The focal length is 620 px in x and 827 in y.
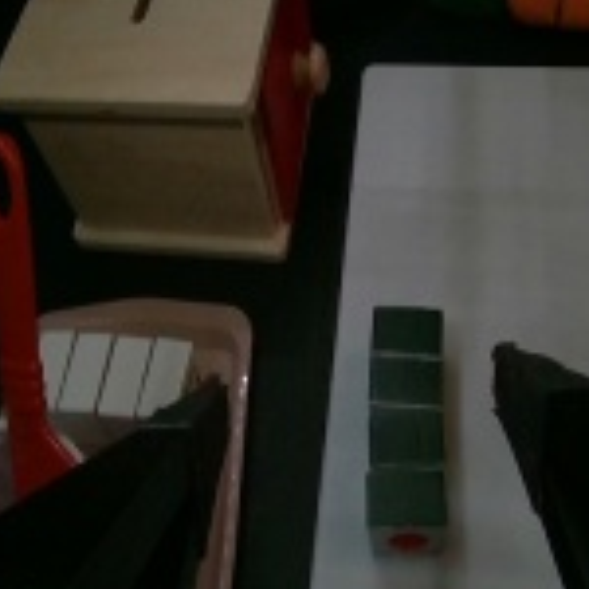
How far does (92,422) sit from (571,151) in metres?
0.324

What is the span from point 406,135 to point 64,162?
22.2cm

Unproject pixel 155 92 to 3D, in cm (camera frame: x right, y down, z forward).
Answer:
(-7.2, -7.9, 32.8)

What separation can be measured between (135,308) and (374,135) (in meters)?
0.183

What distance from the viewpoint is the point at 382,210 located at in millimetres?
403

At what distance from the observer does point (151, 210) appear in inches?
15.80

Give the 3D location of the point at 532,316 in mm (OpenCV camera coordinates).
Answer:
(141, 10, 354)

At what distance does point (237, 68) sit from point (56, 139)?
0.384 feet

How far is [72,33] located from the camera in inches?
14.13

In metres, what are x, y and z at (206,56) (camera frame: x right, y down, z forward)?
(-0.046, -0.095, 0.332)

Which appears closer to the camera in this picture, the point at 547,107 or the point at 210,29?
the point at 210,29

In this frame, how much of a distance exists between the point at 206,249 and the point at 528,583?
0.244 meters

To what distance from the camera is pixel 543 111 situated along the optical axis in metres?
0.415

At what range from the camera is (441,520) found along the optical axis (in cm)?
27.8

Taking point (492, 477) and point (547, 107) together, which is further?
point (547, 107)

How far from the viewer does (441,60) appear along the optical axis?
1.479ft

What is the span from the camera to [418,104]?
1.431 feet

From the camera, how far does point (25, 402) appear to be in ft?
0.786

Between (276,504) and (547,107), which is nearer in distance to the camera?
(276,504)

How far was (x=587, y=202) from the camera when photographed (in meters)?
0.379

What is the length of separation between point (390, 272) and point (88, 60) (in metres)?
0.196
